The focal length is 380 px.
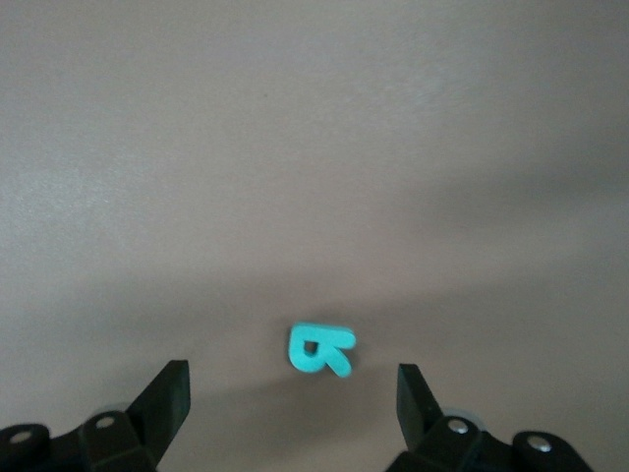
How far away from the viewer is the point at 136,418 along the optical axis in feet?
0.375

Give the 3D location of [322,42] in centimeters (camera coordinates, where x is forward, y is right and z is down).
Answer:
(18.9, 0.3, -9.9)

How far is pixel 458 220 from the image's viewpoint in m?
0.202

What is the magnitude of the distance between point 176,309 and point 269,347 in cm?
5.5

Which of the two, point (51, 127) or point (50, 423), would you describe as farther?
point (50, 423)

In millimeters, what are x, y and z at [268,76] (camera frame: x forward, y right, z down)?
(191, -25, -83)

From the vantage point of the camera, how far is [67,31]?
0.187m

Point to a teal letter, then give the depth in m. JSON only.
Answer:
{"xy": [319, 348], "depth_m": 0.202}

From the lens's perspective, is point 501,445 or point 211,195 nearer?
point 501,445

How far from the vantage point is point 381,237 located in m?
0.202

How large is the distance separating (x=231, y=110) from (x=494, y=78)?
13.5 cm

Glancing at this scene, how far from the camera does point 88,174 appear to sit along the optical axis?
7.72 inches

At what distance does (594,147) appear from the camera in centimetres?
19.8

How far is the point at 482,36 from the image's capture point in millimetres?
190

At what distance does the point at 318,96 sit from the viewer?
193 millimetres

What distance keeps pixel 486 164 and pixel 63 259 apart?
0.230m

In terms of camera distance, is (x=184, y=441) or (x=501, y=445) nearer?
(x=501, y=445)

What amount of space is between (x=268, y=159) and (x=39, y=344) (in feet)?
0.530
